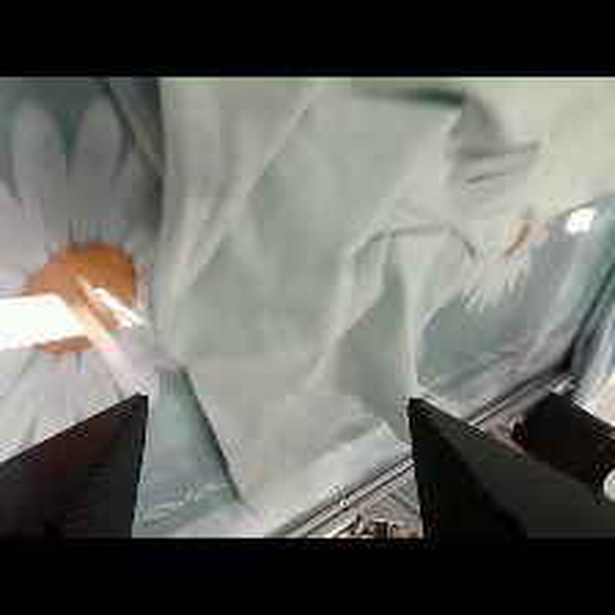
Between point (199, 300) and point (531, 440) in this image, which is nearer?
point (199, 300)

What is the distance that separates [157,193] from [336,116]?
0.272 ft

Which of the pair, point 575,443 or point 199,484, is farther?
point 575,443

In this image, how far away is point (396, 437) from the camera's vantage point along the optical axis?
17.69 inches

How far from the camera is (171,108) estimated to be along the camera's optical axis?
0.641 feet

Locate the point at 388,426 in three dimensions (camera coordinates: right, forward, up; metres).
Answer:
(0.066, 0.430, -0.071)

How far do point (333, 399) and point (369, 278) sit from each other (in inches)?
2.89

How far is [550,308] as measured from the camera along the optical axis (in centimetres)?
56.8

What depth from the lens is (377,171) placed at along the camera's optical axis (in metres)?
0.284

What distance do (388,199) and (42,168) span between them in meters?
0.169

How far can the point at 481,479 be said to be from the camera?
0.086 meters

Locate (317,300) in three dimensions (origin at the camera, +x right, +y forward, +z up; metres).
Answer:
(0.013, 0.292, 0.008)

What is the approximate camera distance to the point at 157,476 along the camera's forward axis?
27.4 cm

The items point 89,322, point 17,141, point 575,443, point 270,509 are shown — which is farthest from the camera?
point 575,443

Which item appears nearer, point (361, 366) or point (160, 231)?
point (160, 231)

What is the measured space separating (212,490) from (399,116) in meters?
0.188

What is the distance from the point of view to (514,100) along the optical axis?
1.113 ft

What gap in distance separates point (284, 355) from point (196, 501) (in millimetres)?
79

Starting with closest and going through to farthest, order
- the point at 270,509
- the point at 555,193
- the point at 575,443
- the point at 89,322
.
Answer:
the point at 89,322
the point at 270,509
the point at 555,193
the point at 575,443

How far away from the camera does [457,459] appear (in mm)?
95

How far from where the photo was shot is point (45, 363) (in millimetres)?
203

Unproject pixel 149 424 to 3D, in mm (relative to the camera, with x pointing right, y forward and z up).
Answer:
(-53, 253, -41)

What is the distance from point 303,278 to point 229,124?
0.276 feet
